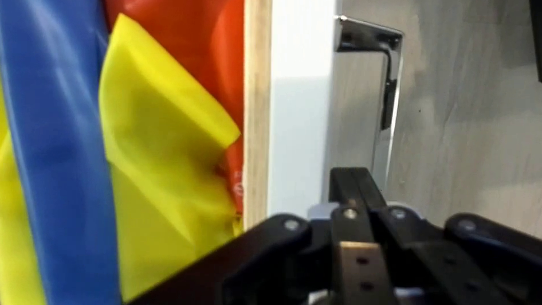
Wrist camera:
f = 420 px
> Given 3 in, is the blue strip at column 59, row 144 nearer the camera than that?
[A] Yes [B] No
B
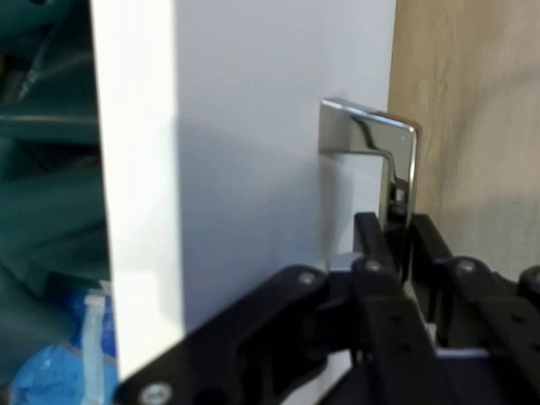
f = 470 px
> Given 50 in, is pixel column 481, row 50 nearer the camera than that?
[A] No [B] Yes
B
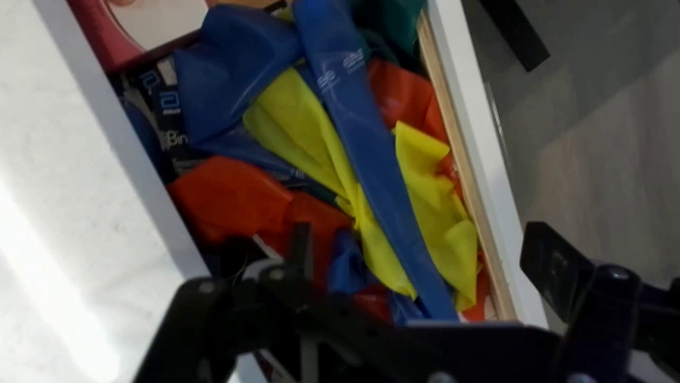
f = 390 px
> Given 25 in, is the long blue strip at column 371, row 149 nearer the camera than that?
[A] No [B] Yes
B
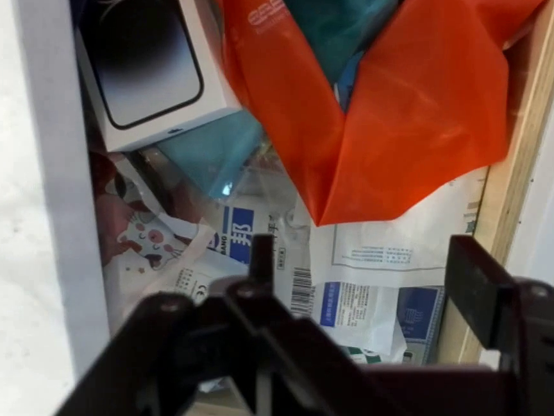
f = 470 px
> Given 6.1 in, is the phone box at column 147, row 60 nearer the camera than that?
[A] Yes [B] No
B
